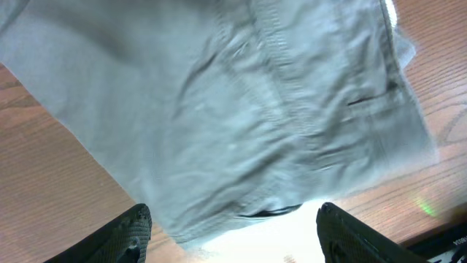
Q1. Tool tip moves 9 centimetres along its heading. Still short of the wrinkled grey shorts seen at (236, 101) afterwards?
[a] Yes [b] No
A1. a

